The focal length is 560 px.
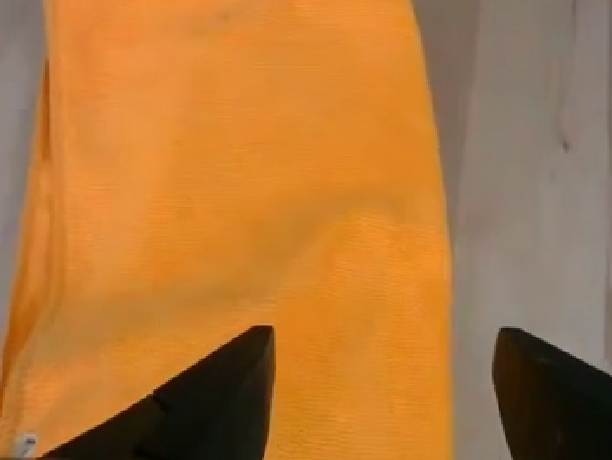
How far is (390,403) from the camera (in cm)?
23.9

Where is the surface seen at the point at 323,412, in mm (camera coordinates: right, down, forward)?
(8, 77, 233)

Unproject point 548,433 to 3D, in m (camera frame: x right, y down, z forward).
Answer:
(0.036, 0.030, 0.079)

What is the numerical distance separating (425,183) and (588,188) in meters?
0.12

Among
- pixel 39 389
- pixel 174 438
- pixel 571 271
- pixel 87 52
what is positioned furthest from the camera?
pixel 571 271

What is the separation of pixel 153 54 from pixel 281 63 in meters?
0.06

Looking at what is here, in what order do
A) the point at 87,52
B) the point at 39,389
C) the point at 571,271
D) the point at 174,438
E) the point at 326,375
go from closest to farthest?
the point at 174,438 < the point at 39,389 < the point at 326,375 < the point at 87,52 < the point at 571,271

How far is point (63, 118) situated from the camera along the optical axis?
255 mm

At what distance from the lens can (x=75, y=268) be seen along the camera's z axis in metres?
0.24

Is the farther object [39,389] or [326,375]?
[326,375]

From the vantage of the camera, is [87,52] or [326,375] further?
[87,52]

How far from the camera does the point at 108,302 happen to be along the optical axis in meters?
0.23

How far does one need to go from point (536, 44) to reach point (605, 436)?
1.114 ft

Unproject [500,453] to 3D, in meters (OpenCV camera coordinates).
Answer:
(0.092, 0.106, 0.255)

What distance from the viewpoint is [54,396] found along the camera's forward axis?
21.3 centimetres

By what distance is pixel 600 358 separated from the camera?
0.932ft

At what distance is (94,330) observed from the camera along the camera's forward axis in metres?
0.23

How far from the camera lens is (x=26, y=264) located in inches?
9.41

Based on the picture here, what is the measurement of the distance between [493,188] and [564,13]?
0.15 meters

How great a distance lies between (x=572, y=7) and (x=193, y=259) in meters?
0.31

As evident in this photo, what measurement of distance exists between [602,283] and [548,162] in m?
0.08

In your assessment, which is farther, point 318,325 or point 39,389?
point 318,325

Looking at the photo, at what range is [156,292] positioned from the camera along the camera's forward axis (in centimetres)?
23.6
